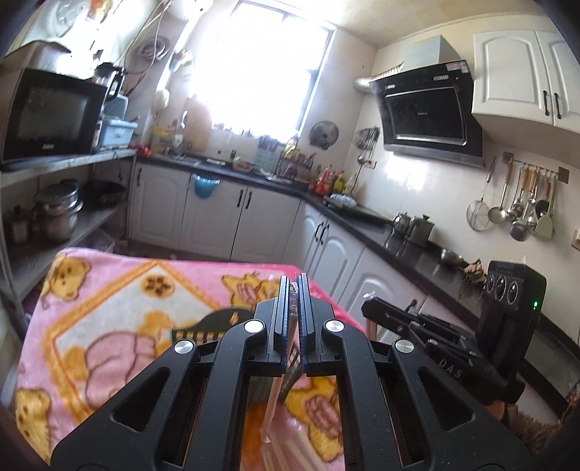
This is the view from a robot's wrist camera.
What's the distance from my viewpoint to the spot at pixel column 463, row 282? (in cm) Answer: 67.7
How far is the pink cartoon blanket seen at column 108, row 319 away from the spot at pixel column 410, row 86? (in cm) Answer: 171.1
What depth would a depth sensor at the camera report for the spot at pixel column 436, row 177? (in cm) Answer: 116.9
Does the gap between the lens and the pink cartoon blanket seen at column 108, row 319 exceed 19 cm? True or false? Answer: True
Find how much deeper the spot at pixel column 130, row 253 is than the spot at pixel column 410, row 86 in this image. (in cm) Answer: 24.0
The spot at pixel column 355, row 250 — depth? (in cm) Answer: 100.0
